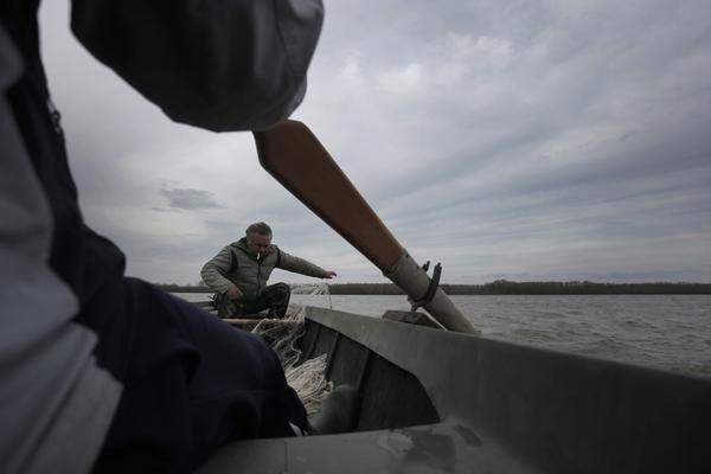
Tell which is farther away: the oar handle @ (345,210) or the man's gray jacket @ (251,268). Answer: man's gray jacket
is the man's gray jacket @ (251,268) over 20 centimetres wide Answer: Yes.
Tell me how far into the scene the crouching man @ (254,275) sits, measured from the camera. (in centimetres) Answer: 391.4
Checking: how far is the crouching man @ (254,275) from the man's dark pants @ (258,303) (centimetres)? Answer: 23.6
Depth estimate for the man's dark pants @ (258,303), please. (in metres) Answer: 3.857
